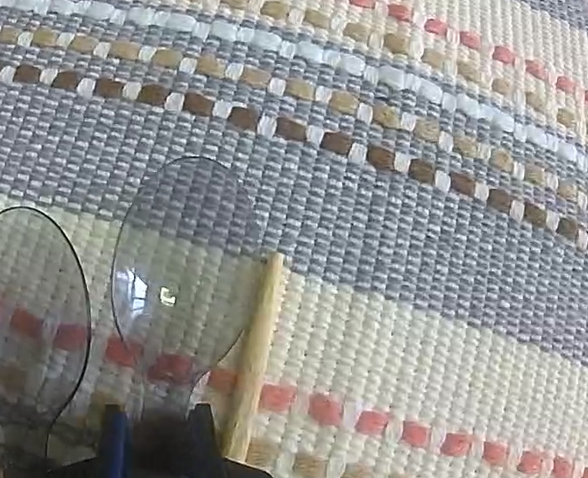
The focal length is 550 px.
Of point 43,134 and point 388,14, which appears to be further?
point 388,14

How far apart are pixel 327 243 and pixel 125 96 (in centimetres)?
6.9

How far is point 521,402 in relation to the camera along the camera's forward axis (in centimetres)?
14.2

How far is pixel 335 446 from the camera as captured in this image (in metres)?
0.13

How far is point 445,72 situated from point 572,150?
0.05 metres

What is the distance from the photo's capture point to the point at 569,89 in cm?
17.6

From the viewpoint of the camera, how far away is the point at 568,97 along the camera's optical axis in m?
0.17

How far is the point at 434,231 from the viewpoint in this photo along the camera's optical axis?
151 millimetres

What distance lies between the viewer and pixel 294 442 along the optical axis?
12.8 cm

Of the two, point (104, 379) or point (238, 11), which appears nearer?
point (104, 379)

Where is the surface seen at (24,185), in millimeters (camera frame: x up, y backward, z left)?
(16, -134, 72)

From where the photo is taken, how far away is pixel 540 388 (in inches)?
5.69

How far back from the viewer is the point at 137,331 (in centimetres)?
12.9

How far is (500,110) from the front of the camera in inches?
6.59

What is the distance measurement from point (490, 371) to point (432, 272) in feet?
0.10

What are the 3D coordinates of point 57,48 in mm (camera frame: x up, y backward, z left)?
(60, -147, 68)

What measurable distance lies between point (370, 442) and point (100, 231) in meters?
0.09

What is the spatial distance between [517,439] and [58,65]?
0.17 m

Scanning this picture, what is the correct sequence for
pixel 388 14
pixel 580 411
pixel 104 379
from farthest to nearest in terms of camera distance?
pixel 388 14, pixel 580 411, pixel 104 379

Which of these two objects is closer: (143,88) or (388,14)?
(143,88)

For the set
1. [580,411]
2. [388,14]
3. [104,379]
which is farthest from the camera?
[388,14]

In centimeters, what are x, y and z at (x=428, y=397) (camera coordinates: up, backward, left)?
(-4.0, -13.7, -3.7)

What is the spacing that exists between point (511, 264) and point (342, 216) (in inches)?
2.09
